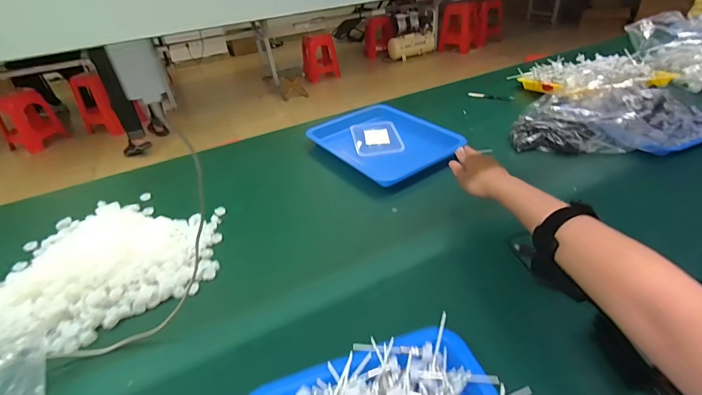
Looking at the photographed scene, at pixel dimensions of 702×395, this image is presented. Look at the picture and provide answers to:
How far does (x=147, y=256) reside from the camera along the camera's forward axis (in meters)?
0.58

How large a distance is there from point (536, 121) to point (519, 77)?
1.107 feet

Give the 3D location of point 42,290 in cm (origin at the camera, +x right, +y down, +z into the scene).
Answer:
(-44.7, 13.5, 52.5)

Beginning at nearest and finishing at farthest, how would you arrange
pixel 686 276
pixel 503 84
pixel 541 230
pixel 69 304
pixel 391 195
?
pixel 686 276, pixel 541 230, pixel 69 304, pixel 391 195, pixel 503 84

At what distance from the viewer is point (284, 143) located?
36.97 inches

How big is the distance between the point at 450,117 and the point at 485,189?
598mm

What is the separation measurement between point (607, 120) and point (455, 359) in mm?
668

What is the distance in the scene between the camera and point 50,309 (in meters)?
0.52

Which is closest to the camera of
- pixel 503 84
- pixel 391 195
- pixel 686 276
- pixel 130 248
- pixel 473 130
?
pixel 686 276

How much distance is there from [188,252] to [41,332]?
21.0 cm

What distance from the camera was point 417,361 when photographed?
40.5 cm

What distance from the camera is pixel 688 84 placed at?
100.9cm

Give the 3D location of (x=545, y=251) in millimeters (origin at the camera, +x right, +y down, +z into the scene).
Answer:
(209, 57, 384)

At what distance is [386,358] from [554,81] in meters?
0.94

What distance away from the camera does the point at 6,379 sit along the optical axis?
42.7 cm

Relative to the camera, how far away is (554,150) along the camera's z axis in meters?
0.81

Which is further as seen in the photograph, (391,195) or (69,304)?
(391,195)

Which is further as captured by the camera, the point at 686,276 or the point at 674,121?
the point at 674,121

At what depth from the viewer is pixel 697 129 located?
775mm

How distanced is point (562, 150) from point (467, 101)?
33.3 cm

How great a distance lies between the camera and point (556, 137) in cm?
79.7

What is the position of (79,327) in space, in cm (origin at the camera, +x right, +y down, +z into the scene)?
(-37.8, 18.1, 50.5)

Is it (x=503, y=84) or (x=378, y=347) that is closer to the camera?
(x=378, y=347)
